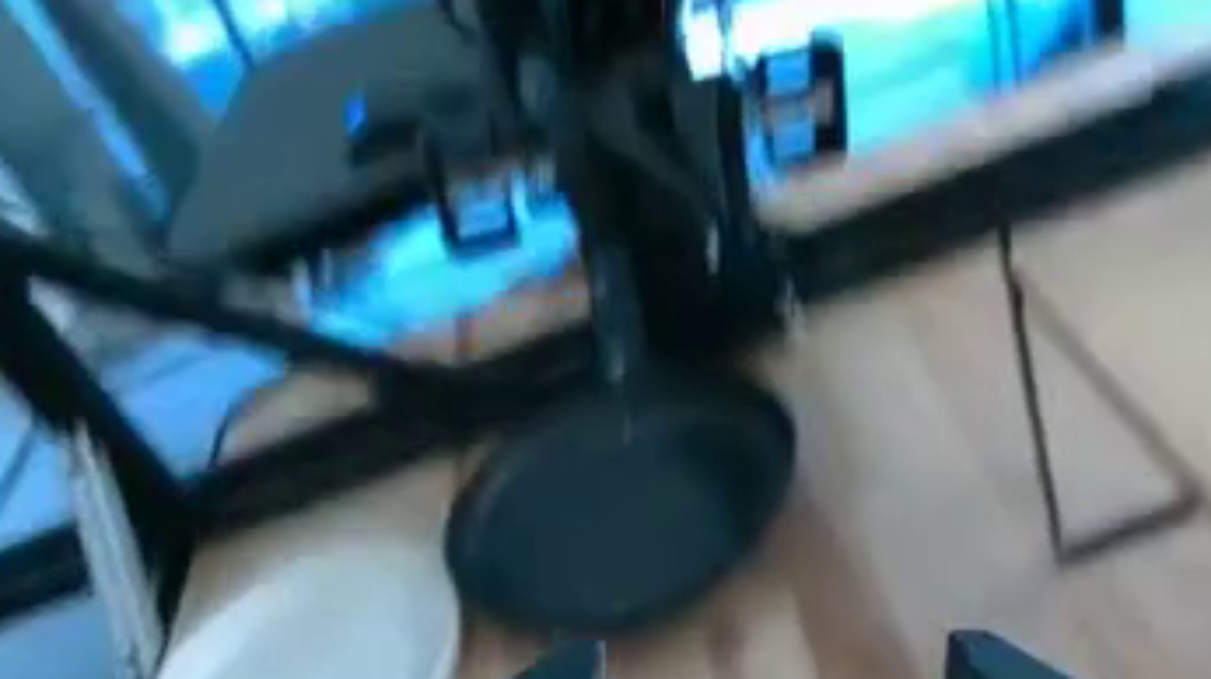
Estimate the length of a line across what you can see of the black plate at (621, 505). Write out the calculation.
Real size ≈ 18.9 cm
Edge pixels: (453, 566), (792, 453)
Apparent size = √((792 − 453)² + (566 − 453)²) = 357 px
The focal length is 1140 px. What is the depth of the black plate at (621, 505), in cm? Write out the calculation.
Depth = focal length × real size ÷ apparent size = 1140 × 18.9 ÷ 357 = 60.4 cm
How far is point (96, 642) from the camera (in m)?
0.704
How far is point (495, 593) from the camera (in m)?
0.585
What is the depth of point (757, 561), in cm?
54.8
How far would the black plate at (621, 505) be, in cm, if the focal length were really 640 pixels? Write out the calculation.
Depth = focal length × real size ÷ apparent size = 640 × 18.9 ÷ 357 = 33.9 cm
